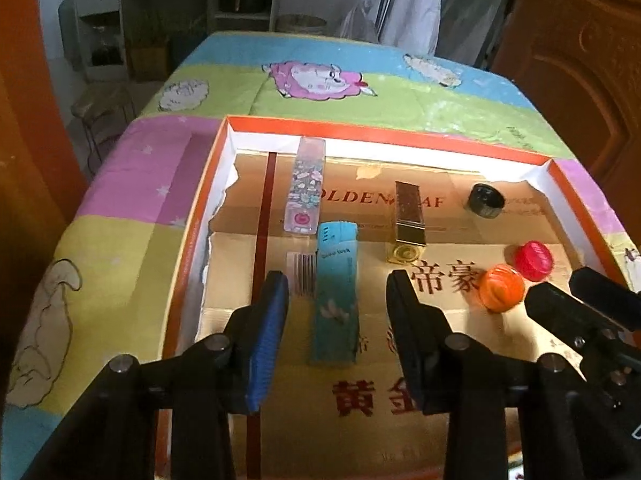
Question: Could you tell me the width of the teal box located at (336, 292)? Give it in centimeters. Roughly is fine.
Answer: Roughly 2cm.

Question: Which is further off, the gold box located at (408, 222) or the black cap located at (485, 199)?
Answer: The black cap sits farther back.

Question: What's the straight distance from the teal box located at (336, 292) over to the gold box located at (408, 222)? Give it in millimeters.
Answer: About 62mm.

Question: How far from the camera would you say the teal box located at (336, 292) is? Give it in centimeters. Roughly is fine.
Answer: Estimated at 16cm.

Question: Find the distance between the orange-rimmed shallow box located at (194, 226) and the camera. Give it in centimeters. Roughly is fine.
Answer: I'd say 16cm.

